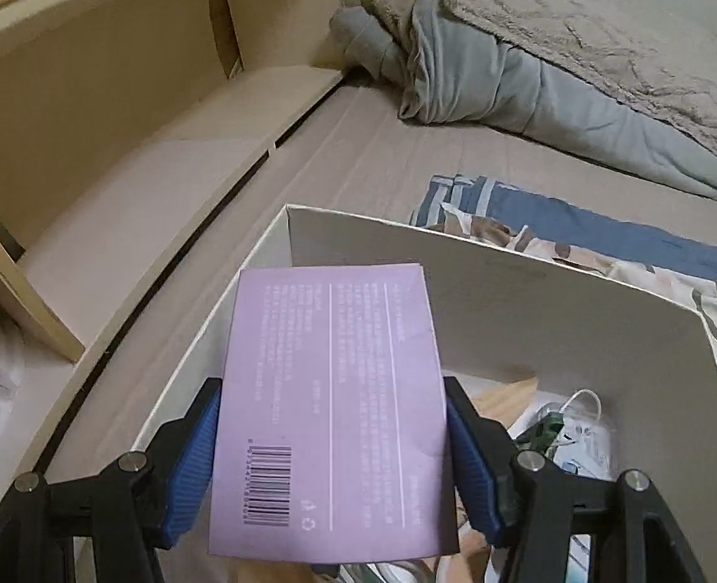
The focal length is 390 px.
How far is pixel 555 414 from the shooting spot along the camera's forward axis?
0.197 m

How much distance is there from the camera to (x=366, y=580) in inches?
6.52

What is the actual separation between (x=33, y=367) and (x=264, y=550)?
0.311 m

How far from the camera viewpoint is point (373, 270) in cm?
13.1

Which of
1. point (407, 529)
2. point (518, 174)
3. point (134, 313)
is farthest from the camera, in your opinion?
point (518, 174)

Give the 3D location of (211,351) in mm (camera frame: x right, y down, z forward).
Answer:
(-60, 25, 149)

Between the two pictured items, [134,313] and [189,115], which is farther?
[189,115]

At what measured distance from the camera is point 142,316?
0.322 metres

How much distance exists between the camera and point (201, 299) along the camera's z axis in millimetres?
330

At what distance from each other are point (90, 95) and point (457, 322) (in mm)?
560

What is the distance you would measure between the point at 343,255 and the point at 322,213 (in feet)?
0.094

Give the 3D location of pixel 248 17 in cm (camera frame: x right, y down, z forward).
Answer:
(-21.3, -56.0, 62.2)

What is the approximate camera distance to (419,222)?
0.391m

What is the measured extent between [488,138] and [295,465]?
1.840 ft

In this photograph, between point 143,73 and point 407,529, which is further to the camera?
point 143,73

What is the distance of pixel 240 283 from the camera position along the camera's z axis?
0.126 meters

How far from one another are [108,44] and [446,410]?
629mm

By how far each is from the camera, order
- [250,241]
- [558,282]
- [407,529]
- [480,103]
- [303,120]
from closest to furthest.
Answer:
[407,529]
[558,282]
[250,241]
[480,103]
[303,120]

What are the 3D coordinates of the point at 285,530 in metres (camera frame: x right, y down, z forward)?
(-0.017, 0.058, 0.080)

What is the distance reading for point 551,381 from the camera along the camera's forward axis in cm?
24.3

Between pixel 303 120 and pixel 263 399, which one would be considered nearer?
pixel 263 399

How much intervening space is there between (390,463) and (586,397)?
8.72 inches

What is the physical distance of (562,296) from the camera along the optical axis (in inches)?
7.58
